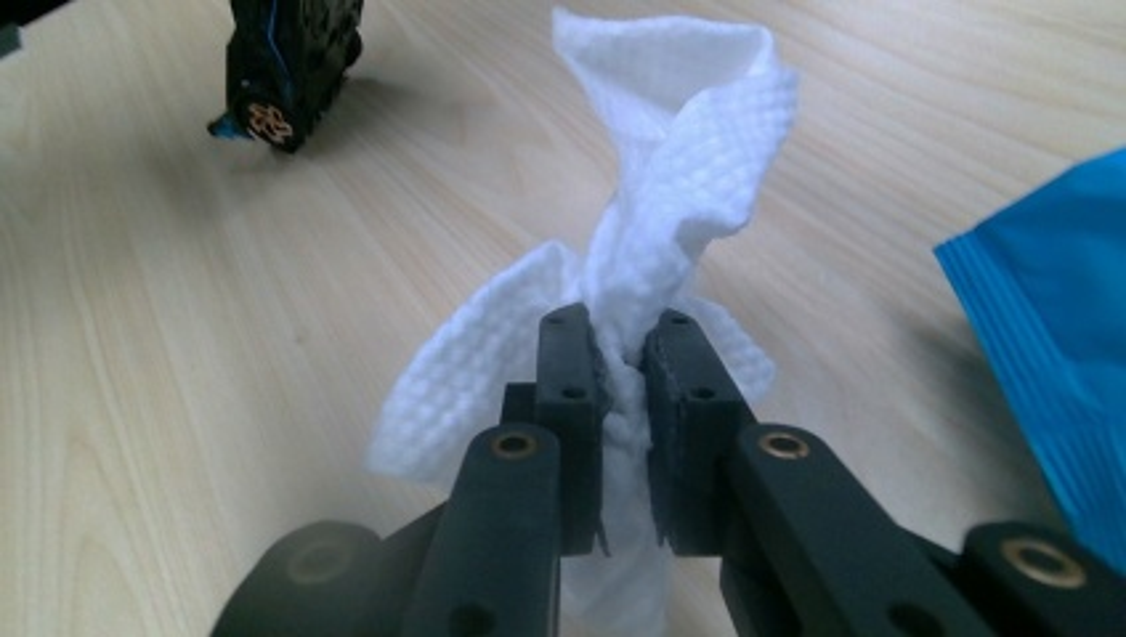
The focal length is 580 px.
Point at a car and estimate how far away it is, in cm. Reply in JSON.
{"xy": [296, 46], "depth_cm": 21.7}
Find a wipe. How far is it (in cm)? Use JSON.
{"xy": [1034, 266], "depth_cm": 11.3}
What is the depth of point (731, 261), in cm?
16.9
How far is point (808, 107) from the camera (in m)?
0.194
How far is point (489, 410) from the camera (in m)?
0.111
